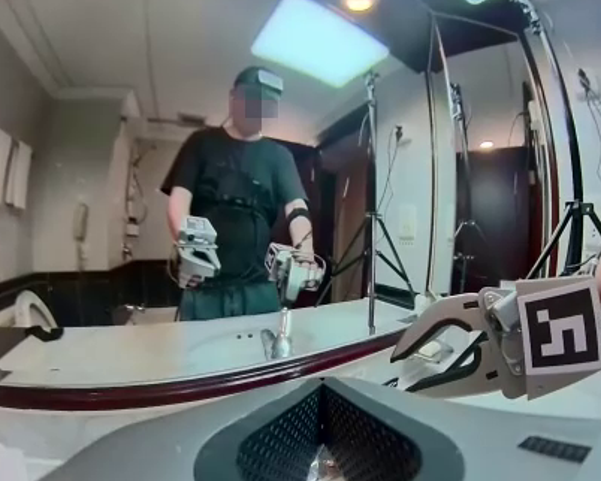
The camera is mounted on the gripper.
### How much distance separates the camera from the surface at (465,274) in centimetres?
84.5

### How much distance separates the camera from the surface at (456,99) in centimetres?
80.2

### How much distance separates the camera from the surface at (461,250) in centimetres?
86.2

### How much distance separates the camera from the surface at (361,454) in centimetres?
6.2

### How much distance separates the camera from the surface at (497,351) in centimetres?
13.9

### How much distance separates the camera from the surface at (204,453) in centimetres?
4.6

